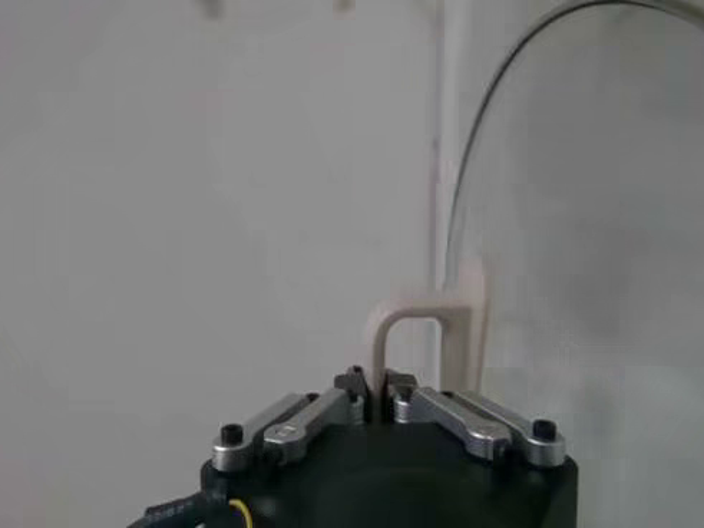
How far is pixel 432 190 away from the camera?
520mm

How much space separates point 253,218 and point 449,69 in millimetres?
251

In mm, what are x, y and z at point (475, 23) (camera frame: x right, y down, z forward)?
(104, -202, 397)

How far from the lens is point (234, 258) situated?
0.508 meters

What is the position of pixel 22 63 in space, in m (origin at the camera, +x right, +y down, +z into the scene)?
(-0.318, -0.193, 0.449)

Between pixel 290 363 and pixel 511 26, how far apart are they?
392 millimetres

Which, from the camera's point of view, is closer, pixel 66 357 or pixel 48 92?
pixel 48 92

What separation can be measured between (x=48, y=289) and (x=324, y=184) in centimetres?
31.0

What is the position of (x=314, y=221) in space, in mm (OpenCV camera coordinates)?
(-41, -46, 513)

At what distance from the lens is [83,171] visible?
47.3 cm

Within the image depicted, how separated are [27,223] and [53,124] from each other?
0.339 feet

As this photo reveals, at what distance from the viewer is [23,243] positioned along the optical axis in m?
0.476

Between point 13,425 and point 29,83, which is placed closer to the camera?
point 29,83

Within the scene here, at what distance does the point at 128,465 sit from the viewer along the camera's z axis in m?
0.530

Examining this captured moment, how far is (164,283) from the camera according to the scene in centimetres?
50.2

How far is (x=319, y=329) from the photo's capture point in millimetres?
533

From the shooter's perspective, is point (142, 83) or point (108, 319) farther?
point (108, 319)

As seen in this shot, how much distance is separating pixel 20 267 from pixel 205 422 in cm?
25.5

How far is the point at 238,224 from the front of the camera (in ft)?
1.649

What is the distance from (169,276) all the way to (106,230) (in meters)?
0.078

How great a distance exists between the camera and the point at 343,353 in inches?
21.32
